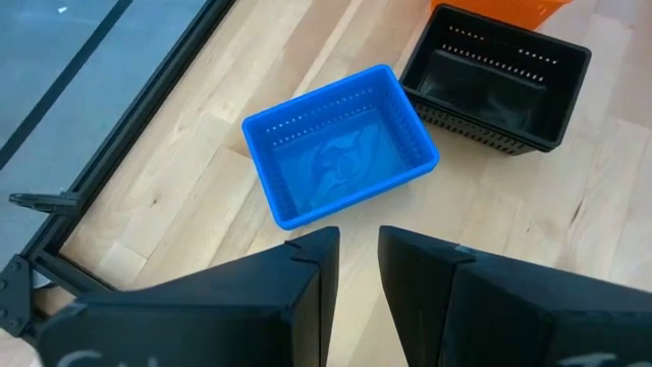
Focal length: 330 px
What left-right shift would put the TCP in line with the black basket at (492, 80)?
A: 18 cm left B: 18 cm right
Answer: B: 18 cm right
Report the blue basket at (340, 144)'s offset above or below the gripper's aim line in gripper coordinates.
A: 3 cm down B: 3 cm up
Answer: A: 3 cm down
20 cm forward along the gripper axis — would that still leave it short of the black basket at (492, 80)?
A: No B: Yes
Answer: B: Yes
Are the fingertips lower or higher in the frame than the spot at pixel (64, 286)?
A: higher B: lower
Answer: A: higher
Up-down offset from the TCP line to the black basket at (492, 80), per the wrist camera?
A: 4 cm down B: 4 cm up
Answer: B: 4 cm up
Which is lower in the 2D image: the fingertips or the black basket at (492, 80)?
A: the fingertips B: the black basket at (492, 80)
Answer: A: the fingertips
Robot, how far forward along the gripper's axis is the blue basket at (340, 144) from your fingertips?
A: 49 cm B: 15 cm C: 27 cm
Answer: C: 27 cm
